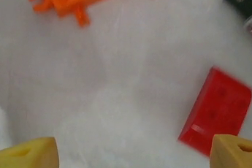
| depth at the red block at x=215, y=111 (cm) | 19.7 |
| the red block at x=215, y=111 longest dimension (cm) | 5.9 |
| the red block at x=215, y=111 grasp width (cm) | 3.4 |
